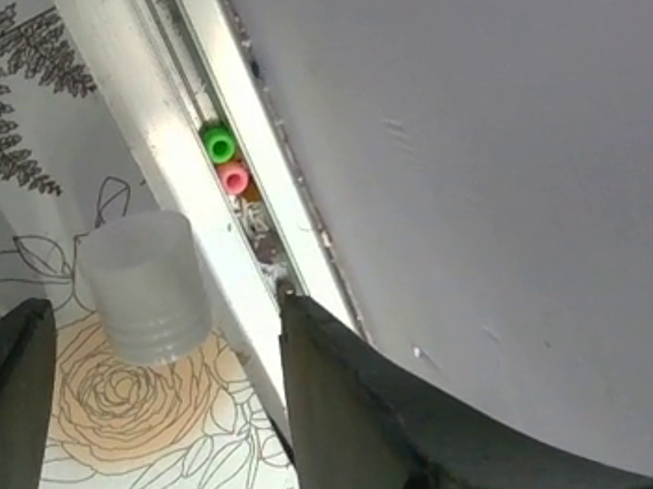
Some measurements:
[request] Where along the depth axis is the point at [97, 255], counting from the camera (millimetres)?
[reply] 134 millimetres
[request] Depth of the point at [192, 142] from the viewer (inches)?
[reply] 7.9 inches
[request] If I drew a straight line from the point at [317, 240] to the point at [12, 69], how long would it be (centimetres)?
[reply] 11.6 centimetres
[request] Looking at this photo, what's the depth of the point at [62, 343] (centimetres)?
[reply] 14.9 centimetres
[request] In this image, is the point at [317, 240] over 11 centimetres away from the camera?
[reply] yes
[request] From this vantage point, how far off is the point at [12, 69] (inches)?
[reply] 4.9 inches
